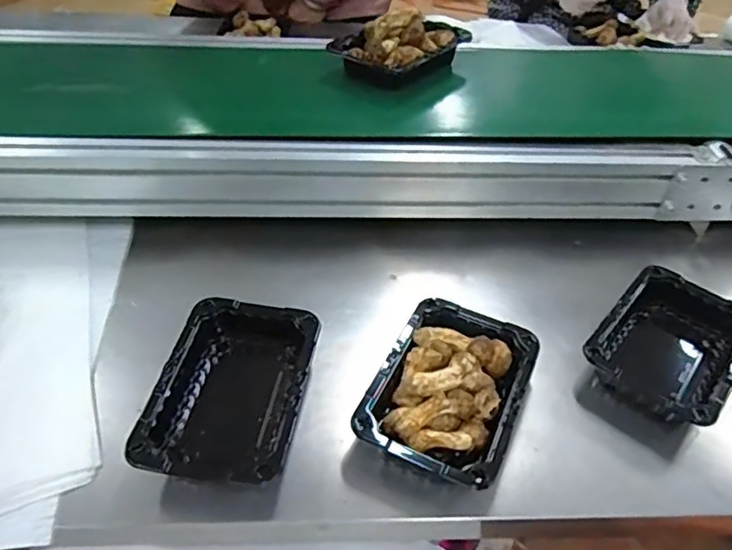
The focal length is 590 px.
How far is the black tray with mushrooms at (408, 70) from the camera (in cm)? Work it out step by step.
Endpoints: (349, 75), (458, 27)
True size ≈ 16.0 cm
Size in the image = sqrt((458 - 349)^2 + (75 - 27)^2) = 119 px
Distance from the camera = focal length * true size / size in the image = 590 * 16.0 / 119 = 79.3 cm
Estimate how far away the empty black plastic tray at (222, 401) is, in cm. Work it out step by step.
Endpoints: (243, 301), (200, 481)
True size ≈ 16.7 cm
Size in the image = sqrt((243 - 200)^2 + (481 - 301)^2) = 185 px
Distance from the camera = focal length * true size / size in the image = 590 * 16.7 / 185 = 53.3 cm
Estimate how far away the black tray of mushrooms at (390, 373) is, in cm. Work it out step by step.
Endpoints: (480, 313), (418, 469)
True size ≈ 15.6 cm
Size in the image = sqrt((480 - 418)^2 + (469 - 313)^2) = 168 px
Distance from the camera = focal length * true size / size in the image = 590 * 15.6 / 168 = 54.8 cm
